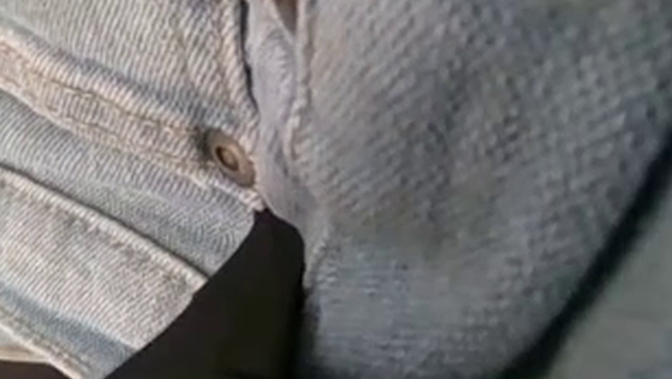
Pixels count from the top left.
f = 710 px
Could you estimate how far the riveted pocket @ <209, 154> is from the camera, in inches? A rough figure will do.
It's about 4 in away.

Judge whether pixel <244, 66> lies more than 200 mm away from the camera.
No.

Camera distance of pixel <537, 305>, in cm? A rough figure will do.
I'd say 7 cm.

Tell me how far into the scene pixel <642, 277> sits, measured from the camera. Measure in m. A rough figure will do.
Around 0.06 m.

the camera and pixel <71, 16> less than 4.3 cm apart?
No.

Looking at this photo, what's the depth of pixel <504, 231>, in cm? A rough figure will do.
Depth: 7 cm.

